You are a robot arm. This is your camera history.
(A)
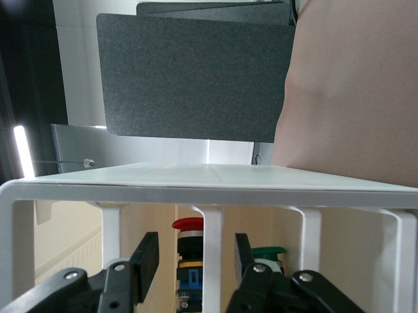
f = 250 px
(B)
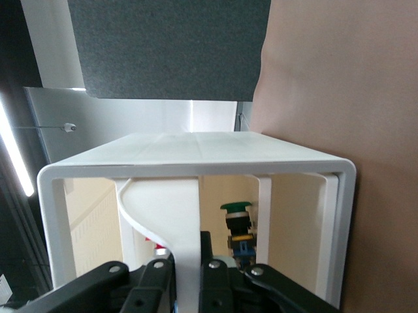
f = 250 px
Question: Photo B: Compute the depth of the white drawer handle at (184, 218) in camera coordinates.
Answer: About 0.160 m.

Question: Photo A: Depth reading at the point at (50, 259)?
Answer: The depth is 0.197 m.

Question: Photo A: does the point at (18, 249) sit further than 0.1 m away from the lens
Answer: Yes

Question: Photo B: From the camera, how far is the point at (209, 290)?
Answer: 0.094 m or so.

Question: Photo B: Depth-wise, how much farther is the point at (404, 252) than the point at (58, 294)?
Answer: The point at (404, 252) is 0.098 m farther back.

